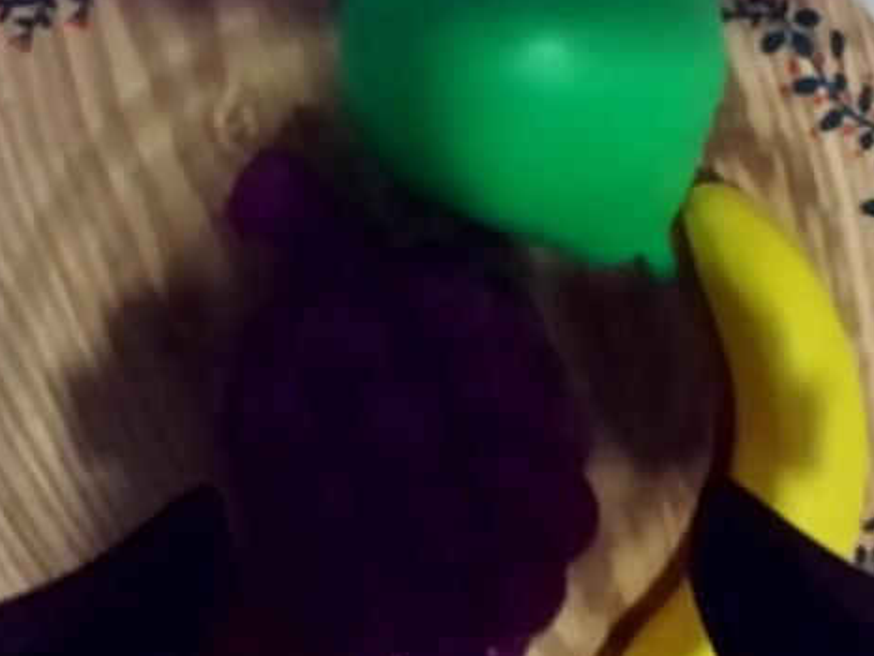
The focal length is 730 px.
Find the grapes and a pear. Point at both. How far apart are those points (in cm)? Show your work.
Grapes: pixel (400, 443), depth ≈ 11.5 cm
Pear: pixel (533, 107), depth ≈ 9.9 cm
Offset across the image ≈ 5.3 cm
Depth offset = 11.5 − 9.9 = 1.6 cm
Total distance = √(offset across the image² + depth offset²) = √(5.3² + 1.6²) = 5.5 cm
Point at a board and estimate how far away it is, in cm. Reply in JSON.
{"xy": [45, 274], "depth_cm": 13.5}
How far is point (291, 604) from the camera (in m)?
0.128
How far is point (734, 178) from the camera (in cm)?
15.6
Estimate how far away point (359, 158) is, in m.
0.145
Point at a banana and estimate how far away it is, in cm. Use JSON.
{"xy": [788, 387], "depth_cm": 14.4}
